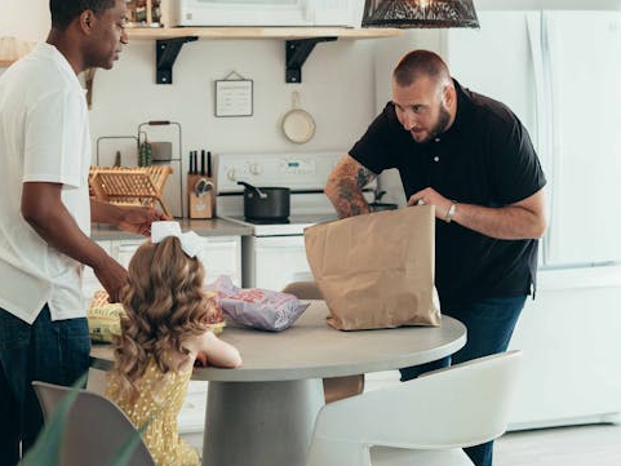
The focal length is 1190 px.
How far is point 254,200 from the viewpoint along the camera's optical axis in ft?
16.0

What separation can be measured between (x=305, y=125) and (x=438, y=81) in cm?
215

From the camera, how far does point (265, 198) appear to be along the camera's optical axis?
485 cm

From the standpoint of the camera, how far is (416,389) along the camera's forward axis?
2.61m

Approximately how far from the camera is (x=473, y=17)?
2890 mm

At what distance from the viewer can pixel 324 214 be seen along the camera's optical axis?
16.8ft

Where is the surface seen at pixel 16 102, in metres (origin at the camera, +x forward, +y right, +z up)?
(2.53, -0.63, 0.28)

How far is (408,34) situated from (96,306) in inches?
103

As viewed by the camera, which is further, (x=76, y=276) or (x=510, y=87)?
(x=510, y=87)

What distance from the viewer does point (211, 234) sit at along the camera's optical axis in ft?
14.9

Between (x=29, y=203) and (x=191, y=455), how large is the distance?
64 centimetres

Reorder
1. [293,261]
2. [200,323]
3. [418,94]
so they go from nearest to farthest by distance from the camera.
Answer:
[200,323]
[418,94]
[293,261]

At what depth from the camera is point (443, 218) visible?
311cm

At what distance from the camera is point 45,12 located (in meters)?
4.83

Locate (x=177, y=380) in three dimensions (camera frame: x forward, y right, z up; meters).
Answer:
(2.43, -0.27, -0.30)

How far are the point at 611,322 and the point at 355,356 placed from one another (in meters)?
2.70

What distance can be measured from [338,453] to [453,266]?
2.77 ft

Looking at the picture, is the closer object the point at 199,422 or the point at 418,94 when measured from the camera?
the point at 418,94

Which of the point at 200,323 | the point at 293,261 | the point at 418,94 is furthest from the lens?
the point at 293,261

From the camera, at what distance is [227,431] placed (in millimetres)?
2868

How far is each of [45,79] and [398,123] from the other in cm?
120

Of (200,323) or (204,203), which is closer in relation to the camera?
(200,323)

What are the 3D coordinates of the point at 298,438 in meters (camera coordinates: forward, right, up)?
(2.88, -0.03, -0.49)
